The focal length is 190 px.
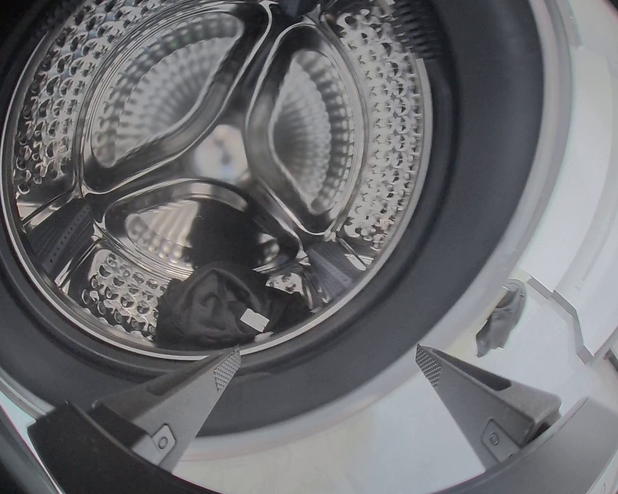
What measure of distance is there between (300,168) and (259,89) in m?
0.141

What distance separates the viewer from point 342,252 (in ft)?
1.148

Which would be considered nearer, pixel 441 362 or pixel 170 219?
pixel 441 362

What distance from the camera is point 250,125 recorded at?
0.781ft

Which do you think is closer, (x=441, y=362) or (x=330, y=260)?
(x=441, y=362)

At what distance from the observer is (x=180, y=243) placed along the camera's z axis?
0.307 metres

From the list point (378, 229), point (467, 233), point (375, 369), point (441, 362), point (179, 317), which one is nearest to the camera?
point (441, 362)

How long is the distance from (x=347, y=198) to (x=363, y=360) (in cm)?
31.8

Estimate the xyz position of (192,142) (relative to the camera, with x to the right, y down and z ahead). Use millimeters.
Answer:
(-163, -146, 221)

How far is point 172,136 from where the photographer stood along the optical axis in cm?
20.9

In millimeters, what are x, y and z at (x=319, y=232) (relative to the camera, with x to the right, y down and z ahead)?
(22, -30, 394)

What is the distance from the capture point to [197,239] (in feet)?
1.049

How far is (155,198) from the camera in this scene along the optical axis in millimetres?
253

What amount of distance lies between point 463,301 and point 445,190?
0.246ft

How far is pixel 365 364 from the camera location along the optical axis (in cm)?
12.5

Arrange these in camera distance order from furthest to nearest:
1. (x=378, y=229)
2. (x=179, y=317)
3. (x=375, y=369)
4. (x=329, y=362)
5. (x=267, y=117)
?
(x=378, y=229) > (x=267, y=117) > (x=179, y=317) > (x=329, y=362) > (x=375, y=369)

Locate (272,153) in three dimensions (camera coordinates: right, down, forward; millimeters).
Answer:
(-58, -145, 275)

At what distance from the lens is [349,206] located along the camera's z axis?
37.6 centimetres

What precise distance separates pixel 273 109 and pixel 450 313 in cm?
32.1

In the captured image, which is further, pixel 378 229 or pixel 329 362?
pixel 378 229

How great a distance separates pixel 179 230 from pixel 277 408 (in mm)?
311

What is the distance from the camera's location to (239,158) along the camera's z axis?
263 millimetres

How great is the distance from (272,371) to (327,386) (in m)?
0.054
